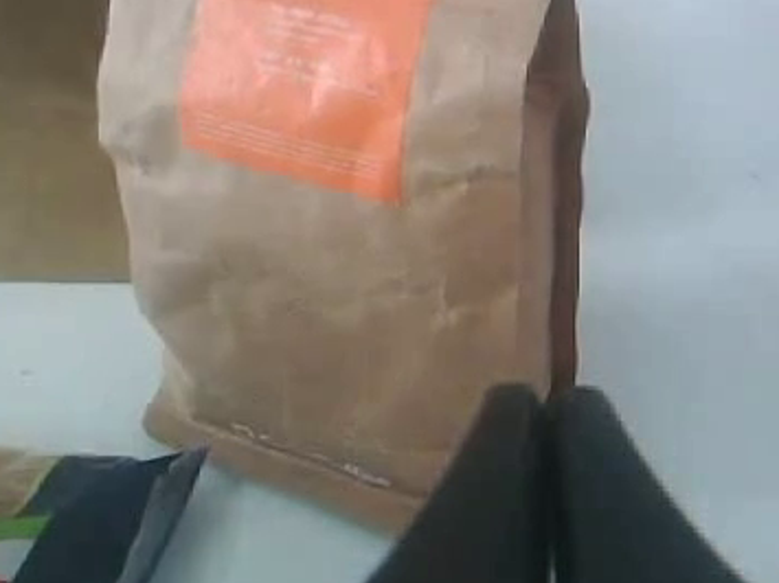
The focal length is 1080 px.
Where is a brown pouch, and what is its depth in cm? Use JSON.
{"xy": [345, 95], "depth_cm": 26.5}
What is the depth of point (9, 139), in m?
0.380
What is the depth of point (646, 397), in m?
0.350
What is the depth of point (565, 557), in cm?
9.1
